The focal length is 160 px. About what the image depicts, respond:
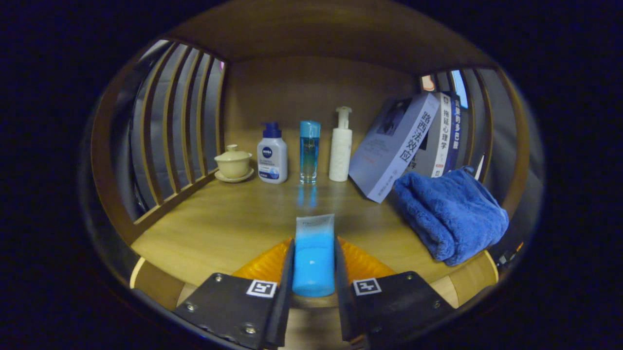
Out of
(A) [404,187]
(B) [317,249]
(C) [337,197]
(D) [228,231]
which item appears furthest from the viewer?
(C) [337,197]

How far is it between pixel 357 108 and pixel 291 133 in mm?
177

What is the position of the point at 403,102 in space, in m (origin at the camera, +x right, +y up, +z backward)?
(0.186, 0.189, -0.256)

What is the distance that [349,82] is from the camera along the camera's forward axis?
31.4 centimetres

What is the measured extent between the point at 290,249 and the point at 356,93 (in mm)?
396

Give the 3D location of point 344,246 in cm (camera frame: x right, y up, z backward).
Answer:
(2.6, -6.5, -12.5)

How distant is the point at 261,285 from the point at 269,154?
0.876 ft

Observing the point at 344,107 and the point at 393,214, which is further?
the point at 344,107

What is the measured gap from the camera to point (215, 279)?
2.19 inches

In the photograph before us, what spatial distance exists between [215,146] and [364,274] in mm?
404

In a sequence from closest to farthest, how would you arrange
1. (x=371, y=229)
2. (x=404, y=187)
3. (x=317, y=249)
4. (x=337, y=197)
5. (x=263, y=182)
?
(x=317, y=249)
(x=371, y=229)
(x=404, y=187)
(x=337, y=197)
(x=263, y=182)

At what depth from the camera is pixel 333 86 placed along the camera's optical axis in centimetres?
31.7

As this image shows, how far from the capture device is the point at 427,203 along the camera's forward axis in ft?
0.52

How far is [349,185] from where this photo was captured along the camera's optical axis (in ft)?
1.08

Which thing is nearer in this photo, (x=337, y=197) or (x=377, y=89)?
(x=337, y=197)

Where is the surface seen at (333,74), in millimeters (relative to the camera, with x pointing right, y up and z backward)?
(46, 300, -303)

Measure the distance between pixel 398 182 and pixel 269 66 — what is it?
411 millimetres

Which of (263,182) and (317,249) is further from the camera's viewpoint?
(263,182)

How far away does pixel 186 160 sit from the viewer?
217 millimetres

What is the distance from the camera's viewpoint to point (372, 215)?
8.64 inches

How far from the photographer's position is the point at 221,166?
282 millimetres

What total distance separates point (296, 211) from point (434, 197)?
18.7cm

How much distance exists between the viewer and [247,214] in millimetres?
204
